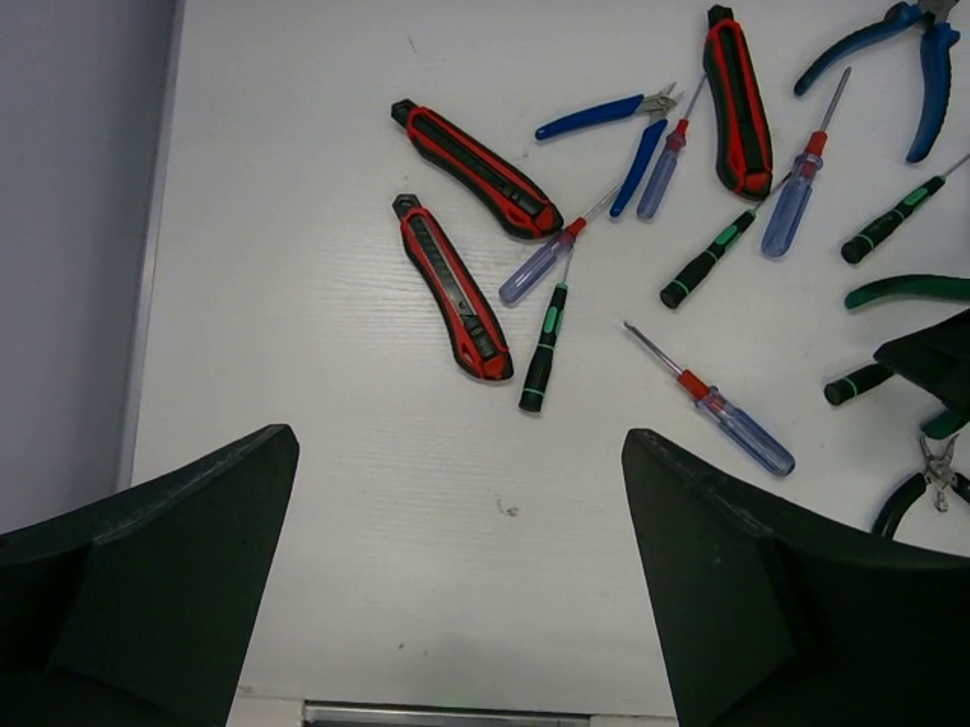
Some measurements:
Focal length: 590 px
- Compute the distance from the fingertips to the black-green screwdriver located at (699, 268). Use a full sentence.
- The Euclidean distance from the gripper fingertips to the black-green screwdriver located at (699, 268) is 345 millimeters.
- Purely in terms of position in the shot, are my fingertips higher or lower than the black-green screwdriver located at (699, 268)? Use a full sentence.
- In the shot, the fingertips appear lower than the black-green screwdriver located at (699, 268).
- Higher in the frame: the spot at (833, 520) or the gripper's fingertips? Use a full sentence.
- In the frame, the gripper's fingertips appear higher than the spot at (833, 520).
